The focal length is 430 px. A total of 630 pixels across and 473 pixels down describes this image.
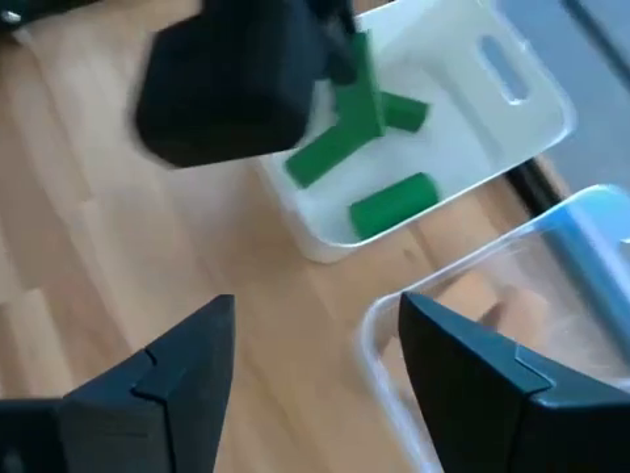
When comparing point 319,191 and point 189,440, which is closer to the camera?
point 189,440

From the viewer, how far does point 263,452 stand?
0.278 meters

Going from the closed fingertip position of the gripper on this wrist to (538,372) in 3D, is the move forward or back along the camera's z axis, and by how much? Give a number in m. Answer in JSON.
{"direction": "back", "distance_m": 0.041}

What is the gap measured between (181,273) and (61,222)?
0.097 metres

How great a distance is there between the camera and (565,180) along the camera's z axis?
35.9 centimetres

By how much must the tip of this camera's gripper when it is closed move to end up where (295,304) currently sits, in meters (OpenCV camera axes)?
(-0.016, 0.030, 0.200)

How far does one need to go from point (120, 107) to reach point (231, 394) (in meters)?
0.239

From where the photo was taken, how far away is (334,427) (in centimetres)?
29.0

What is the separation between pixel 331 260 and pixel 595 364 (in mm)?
211

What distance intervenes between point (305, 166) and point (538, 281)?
20.1 centimetres

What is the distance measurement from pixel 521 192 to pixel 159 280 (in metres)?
0.293

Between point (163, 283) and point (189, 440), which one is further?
point (163, 283)

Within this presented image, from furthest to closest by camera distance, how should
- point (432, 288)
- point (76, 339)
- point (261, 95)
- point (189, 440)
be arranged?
point (432, 288) > point (76, 339) > point (261, 95) > point (189, 440)

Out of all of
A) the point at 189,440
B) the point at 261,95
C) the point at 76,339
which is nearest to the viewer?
the point at 189,440

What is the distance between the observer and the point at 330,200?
335mm

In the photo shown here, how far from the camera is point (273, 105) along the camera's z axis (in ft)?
0.379

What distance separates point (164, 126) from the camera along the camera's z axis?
0.418 ft

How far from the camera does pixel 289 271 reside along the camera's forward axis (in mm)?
316

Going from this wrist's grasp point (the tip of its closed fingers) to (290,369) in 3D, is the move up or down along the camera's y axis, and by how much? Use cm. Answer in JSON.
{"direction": "down", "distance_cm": 7.4}

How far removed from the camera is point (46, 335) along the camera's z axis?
0.900 ft

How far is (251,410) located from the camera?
284mm

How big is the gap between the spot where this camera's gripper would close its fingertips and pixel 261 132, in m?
0.052

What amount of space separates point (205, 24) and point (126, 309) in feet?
0.724

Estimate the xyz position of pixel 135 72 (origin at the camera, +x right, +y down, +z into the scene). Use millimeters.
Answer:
(-149, -136, 341)

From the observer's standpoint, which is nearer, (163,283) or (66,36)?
(163,283)

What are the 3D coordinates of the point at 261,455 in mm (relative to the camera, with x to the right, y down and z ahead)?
(-35, 144, 277)

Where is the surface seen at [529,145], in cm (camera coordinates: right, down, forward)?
(15.6, -6.7, 32.5)
